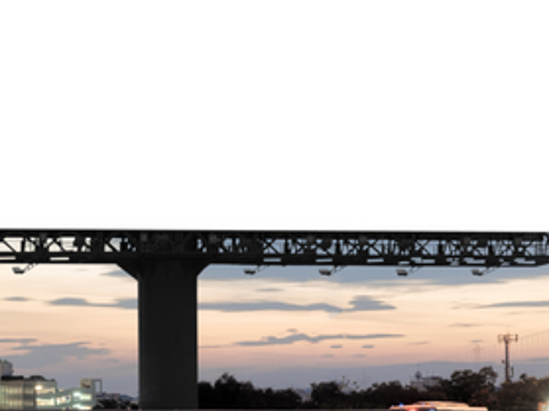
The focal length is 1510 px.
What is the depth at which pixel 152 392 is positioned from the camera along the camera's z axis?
68807mm

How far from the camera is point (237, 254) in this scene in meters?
59.4

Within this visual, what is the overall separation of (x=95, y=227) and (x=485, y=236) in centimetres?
2503

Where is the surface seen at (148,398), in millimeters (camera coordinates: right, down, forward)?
(-5699, 8733, 68753)

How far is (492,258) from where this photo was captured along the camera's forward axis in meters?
67.7

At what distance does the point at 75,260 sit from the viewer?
62.3 m

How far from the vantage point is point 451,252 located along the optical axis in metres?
68.3

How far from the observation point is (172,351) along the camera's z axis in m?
68.4

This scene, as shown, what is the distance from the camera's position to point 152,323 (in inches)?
2697

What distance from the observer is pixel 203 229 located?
46.7m

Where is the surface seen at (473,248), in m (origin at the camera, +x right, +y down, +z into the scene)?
(8.96, 1.95, 67.93)

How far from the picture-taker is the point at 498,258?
67.7 meters

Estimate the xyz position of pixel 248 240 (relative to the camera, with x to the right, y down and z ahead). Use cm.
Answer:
(-101, 140, 5992)
